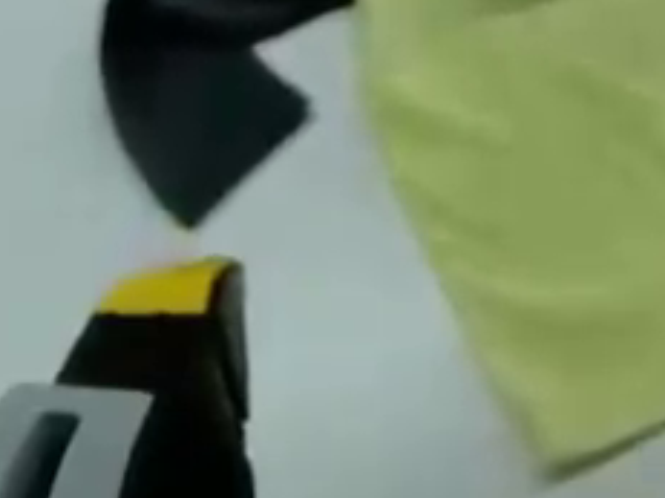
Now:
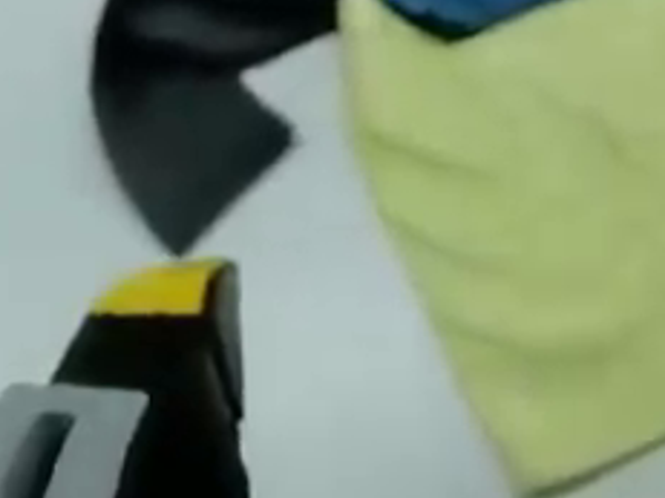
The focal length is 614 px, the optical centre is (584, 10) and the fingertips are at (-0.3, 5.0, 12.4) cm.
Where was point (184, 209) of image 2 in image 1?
[195, 183]
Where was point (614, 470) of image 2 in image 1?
[631, 448]
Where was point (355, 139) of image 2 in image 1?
[370, 113]
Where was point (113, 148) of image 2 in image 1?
[122, 119]
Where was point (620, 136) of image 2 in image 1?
[632, 116]
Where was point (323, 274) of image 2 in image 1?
[338, 248]
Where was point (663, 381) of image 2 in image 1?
out of view
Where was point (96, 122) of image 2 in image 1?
[104, 93]
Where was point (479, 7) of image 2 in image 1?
out of view
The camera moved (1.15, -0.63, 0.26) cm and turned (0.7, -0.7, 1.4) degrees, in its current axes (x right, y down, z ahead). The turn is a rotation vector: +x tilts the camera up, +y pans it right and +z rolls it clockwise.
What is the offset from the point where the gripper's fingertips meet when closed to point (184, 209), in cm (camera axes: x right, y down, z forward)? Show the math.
Same point in image 1: (195, 183)
Lens distortion: too large to triangulate
Estimated depth ~ 21.6 cm
Right of the camera ~ -17.5 cm
Down from the camera ~ 8.7 cm
From the fingertips = (right, down, depth) - fingertips = (-17.5, 8.7, 21.6) - (-0.3, 5.0, 12.4) = (-17.2, 3.7, 9.2) cm
If I closed now, would that point be between the fingertips? no
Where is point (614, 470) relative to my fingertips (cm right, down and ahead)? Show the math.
Same point in image 1: (631, 448)
Lens distortion: too large to triangulate
Estimated depth ~ 16.2 cm
Right of the camera ~ 1.0 cm
Down from the camera ~ 15.4 cm
From the fingertips = (right, down, depth) - fingertips = (1.0, 15.4, 16.2) - (-0.3, 5.0, 12.4) = (1.3, 10.4, 3.8) cm
If I closed now, would that point be between the fingertips? no
